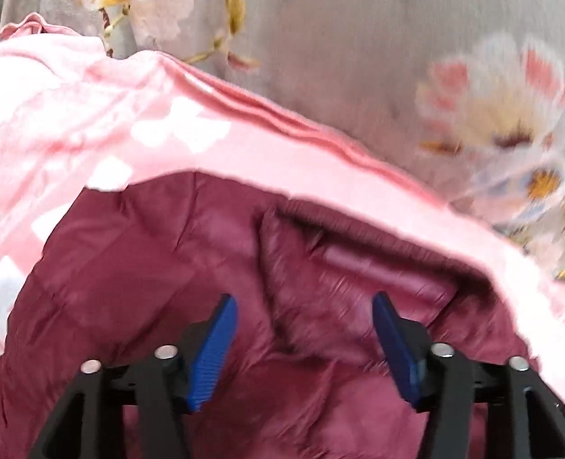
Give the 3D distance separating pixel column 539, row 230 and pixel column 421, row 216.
31.2 cm
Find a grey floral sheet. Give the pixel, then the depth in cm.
column 349, row 22, 21.1 cm
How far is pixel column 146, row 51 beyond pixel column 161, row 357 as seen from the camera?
22.1 cm
